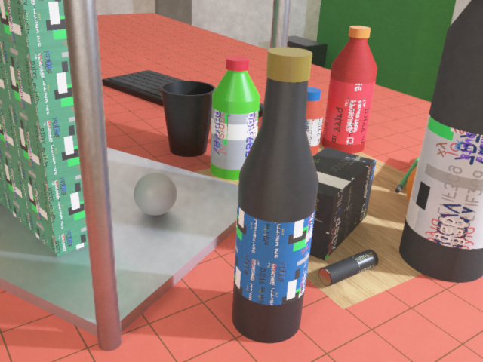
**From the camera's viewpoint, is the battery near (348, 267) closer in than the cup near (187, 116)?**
Yes.

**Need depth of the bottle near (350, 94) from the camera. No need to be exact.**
Approx. 747 mm.

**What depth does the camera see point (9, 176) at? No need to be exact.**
Approx. 522 mm.

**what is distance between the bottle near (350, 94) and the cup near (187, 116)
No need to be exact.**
Approx. 245 mm.

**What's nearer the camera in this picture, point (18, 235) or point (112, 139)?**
Point (18, 235).

